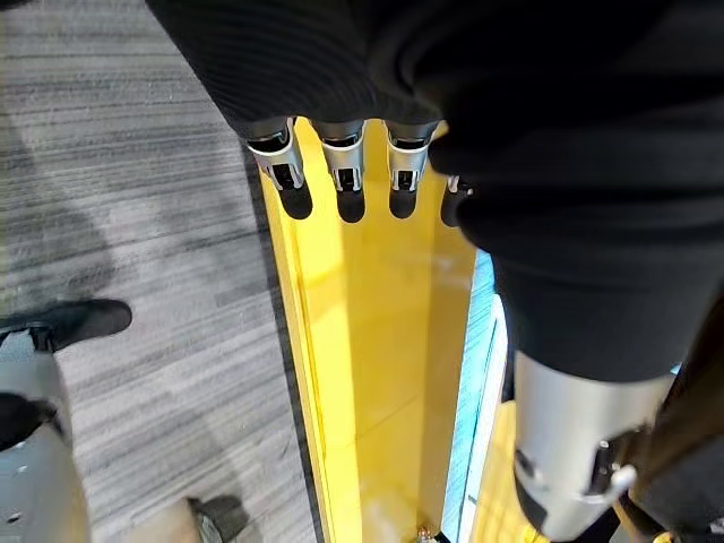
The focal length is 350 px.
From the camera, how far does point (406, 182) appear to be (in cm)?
17.1

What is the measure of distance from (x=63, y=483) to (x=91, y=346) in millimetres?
391

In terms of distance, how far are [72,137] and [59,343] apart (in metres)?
0.279

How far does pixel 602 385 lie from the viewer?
62 mm

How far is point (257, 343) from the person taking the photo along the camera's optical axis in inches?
27.51

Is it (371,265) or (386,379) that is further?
(386,379)

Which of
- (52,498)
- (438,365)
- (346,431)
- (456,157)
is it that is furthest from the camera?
(438,365)

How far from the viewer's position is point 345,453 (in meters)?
0.688

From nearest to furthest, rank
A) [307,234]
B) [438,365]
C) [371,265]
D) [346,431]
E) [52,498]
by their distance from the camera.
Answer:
[52,498] → [307,234] → [371,265] → [346,431] → [438,365]

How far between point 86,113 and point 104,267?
20.5cm

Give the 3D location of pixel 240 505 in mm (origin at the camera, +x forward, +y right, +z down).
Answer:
(800, -291, 480)

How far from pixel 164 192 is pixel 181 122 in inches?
4.06

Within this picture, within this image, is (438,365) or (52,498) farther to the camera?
(438,365)

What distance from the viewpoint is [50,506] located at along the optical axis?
0.681ft

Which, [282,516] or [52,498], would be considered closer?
[52,498]

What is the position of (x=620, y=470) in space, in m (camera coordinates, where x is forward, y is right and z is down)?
(0.070, 0.049, 0.035)

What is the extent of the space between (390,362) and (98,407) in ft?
1.606

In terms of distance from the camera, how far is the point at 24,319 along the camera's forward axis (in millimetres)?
482

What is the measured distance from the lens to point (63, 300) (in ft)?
1.649

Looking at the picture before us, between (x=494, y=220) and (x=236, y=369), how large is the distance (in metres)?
0.709

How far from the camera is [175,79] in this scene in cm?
48.9

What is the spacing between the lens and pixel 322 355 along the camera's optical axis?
1.857 feet

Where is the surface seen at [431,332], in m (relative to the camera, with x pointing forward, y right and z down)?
(0.736, 0.128, 0.084)
